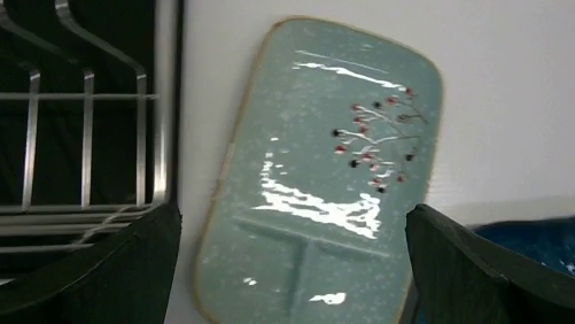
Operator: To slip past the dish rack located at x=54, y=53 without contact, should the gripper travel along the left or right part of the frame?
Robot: right
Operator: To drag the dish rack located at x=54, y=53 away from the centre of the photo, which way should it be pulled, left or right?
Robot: left
